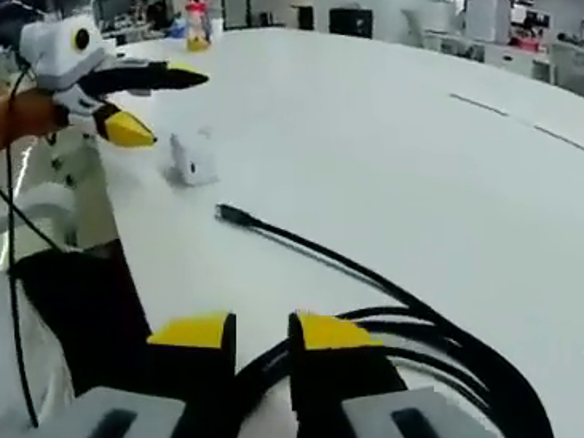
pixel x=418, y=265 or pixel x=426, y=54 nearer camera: pixel x=418, y=265
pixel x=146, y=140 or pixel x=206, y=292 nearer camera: pixel x=206, y=292
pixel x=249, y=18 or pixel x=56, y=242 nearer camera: pixel x=56, y=242
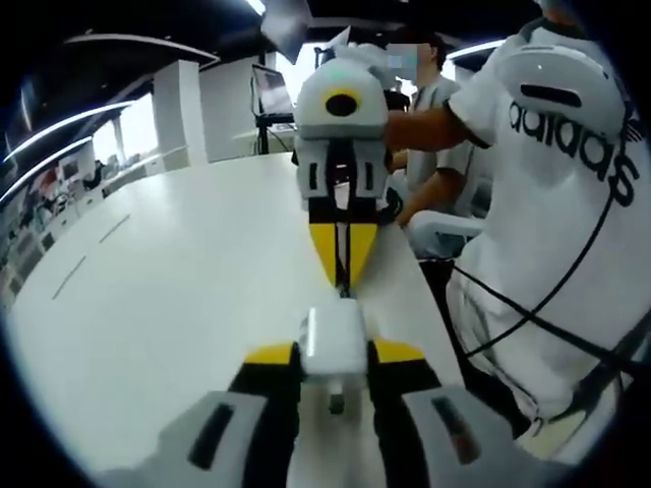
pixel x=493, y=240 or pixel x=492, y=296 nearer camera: pixel x=492, y=296
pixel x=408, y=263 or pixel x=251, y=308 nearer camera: pixel x=251, y=308
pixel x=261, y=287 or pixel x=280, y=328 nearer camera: pixel x=280, y=328
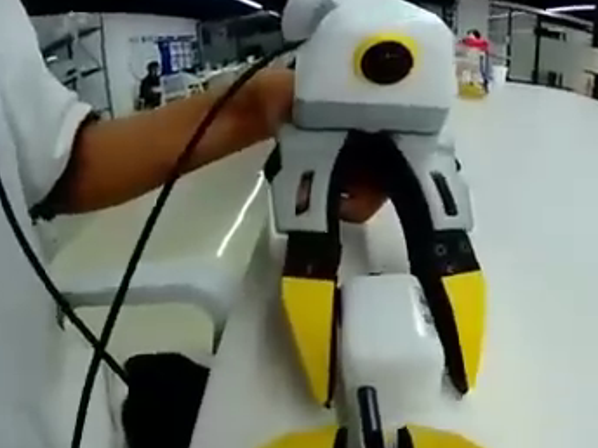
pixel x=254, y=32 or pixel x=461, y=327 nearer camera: pixel x=461, y=327
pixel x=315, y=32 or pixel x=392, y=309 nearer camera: pixel x=392, y=309
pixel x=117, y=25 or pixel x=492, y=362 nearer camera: pixel x=492, y=362
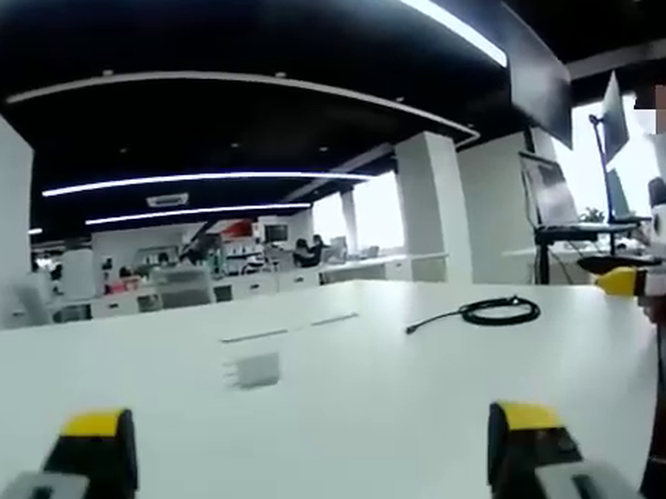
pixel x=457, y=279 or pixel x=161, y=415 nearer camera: pixel x=161, y=415
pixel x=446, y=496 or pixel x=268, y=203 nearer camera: pixel x=446, y=496
